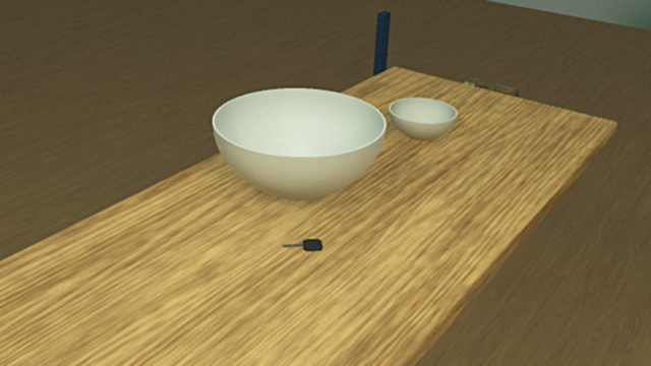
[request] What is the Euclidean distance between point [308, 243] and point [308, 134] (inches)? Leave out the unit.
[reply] 10.6
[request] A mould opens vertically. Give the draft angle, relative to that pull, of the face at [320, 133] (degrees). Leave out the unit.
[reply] 40
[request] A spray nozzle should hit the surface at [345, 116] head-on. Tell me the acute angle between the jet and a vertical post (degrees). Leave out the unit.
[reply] 71
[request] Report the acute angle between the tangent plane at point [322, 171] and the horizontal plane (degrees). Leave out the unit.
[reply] 78
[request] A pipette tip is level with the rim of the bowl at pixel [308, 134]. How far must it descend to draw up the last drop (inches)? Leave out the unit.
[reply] 4.2
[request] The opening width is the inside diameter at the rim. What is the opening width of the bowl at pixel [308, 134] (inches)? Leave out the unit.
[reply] 9.9
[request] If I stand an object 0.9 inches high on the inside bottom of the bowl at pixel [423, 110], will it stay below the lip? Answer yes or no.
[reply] Yes.
